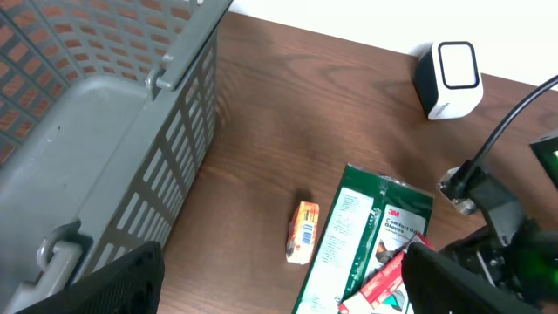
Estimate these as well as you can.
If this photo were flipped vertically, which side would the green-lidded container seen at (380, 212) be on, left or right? right
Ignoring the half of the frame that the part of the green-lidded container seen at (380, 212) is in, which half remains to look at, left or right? left
